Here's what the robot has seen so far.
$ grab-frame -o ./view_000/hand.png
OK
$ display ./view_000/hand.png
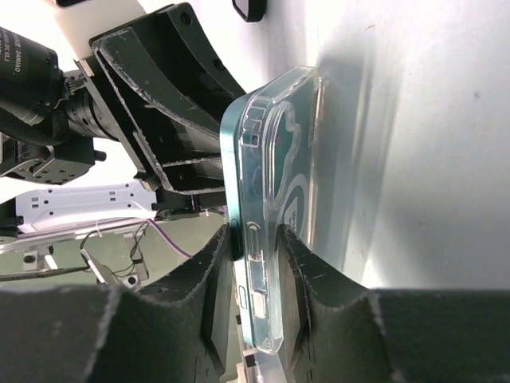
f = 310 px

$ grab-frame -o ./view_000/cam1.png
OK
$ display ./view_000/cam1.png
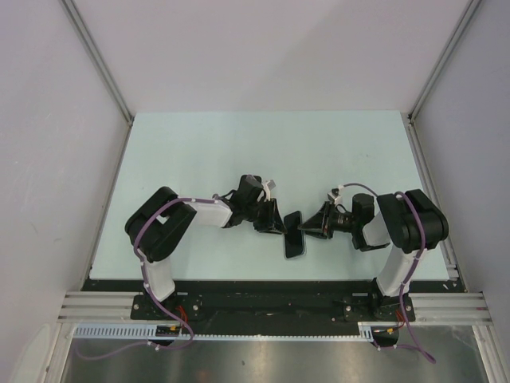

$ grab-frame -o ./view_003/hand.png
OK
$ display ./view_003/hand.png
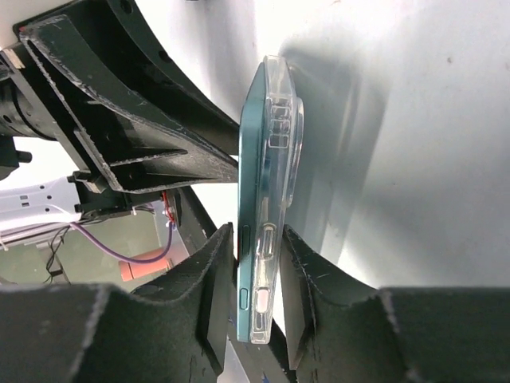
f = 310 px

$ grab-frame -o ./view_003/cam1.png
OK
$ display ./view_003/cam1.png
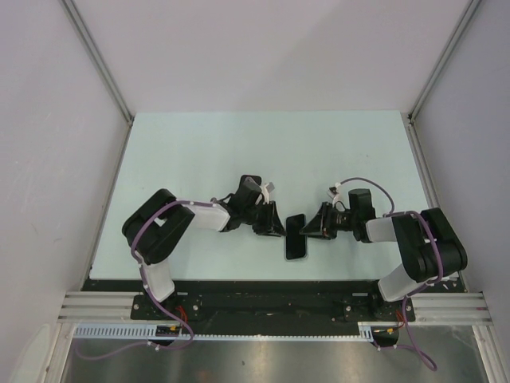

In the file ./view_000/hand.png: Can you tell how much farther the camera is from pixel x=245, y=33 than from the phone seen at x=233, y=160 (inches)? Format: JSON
{"value_in": 6.8}

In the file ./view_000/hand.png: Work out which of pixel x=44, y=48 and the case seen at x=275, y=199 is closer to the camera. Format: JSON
{"value": "case seen at x=275, y=199"}

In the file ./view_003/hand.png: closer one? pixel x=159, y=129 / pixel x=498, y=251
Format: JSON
{"value": "pixel x=498, y=251"}

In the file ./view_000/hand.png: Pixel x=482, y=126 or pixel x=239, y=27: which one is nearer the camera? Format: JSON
{"value": "pixel x=482, y=126"}

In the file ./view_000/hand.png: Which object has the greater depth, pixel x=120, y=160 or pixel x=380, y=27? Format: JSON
{"value": "pixel x=120, y=160"}

